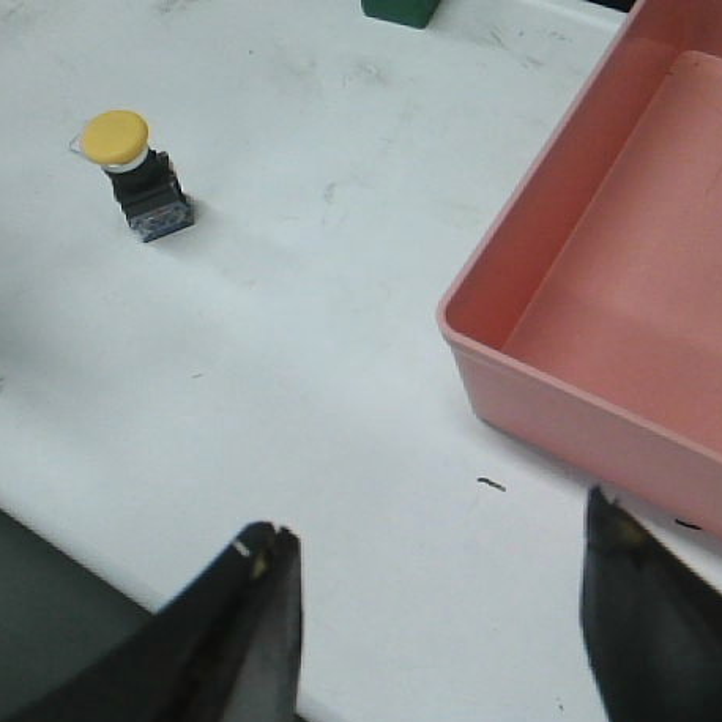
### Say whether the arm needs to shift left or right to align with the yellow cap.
Left.

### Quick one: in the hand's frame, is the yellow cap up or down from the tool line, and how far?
3.5cm up.

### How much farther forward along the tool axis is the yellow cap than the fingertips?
About 34.4cm.

